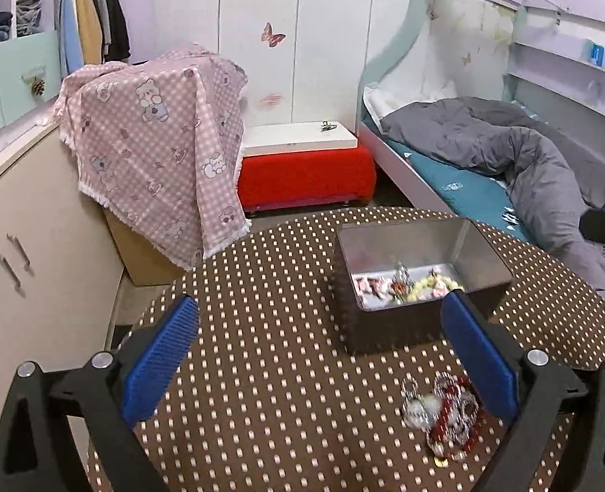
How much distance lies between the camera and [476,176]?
1080mm

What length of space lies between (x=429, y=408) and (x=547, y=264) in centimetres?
27.4

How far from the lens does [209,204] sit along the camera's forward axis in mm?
896

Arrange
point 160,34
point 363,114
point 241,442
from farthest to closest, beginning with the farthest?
1. point 363,114
2. point 160,34
3. point 241,442

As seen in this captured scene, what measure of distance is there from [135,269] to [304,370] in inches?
43.91

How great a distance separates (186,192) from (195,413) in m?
0.827

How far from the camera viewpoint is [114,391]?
6.1cm

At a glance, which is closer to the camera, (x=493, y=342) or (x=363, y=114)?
(x=493, y=342)

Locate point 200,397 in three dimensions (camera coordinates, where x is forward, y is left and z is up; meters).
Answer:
(0.214, 0.080, -0.120)

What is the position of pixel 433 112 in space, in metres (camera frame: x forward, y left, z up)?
(1.340, -0.649, 0.652)

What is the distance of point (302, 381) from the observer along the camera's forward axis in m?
0.230

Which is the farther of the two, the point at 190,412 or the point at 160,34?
the point at 160,34

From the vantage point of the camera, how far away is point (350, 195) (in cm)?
156.6

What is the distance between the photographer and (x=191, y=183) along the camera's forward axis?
0.908 meters

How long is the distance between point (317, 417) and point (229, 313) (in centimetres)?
12.4

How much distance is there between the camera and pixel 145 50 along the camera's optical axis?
1.123m

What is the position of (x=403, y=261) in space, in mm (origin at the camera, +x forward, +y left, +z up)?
(310, -104, -17)

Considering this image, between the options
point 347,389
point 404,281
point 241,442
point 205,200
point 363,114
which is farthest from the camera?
point 363,114

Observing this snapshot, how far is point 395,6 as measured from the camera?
1.246 meters

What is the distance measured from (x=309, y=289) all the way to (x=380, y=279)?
7.3 cm

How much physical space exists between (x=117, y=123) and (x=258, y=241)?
2.434 feet

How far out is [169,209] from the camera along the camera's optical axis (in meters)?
0.948

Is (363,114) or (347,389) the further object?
(363,114)
